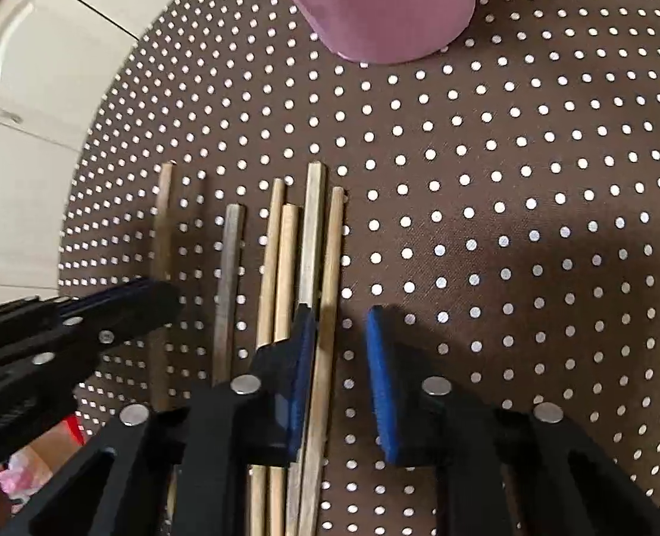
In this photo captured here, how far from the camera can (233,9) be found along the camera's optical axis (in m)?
0.169

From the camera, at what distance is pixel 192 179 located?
16.9 cm

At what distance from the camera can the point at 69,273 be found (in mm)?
210

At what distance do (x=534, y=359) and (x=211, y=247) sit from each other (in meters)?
0.142

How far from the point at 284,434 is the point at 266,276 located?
80mm

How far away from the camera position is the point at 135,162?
0.187 metres

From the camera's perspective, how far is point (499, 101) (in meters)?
0.120

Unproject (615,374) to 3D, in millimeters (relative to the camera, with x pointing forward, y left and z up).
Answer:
(101, -104, -43)

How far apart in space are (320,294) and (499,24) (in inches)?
5.44

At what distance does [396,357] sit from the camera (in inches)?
3.91

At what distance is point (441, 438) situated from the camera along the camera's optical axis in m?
0.071

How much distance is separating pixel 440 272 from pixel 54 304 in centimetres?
16.1

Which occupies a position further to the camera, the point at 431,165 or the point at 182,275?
the point at 182,275

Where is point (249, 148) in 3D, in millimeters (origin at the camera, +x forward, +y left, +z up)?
(158, 37, 54)

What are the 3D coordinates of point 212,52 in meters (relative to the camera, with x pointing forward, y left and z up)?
(0.172, 0.067, 0.119)

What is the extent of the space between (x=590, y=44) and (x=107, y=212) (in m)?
0.272

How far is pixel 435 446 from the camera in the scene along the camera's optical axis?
2.72 inches

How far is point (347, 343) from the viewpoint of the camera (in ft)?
0.452

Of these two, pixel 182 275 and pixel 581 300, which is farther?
pixel 182 275

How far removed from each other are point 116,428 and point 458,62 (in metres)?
0.166

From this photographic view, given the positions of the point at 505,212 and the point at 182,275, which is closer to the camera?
the point at 505,212
